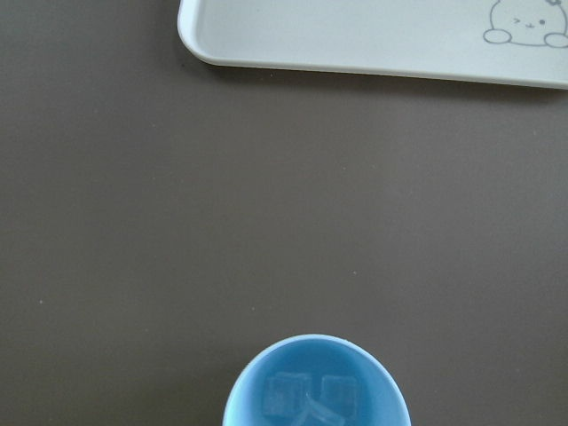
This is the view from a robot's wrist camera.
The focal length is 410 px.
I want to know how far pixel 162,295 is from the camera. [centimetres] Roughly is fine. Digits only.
27
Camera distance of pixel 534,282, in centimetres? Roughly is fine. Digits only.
25
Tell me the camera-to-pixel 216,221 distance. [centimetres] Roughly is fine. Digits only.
27
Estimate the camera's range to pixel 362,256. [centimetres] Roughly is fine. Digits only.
26
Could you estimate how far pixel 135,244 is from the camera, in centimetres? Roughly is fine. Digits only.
27
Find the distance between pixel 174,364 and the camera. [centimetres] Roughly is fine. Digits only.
26
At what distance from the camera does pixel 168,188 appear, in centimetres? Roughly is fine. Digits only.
28
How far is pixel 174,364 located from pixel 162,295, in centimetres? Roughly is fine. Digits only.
4
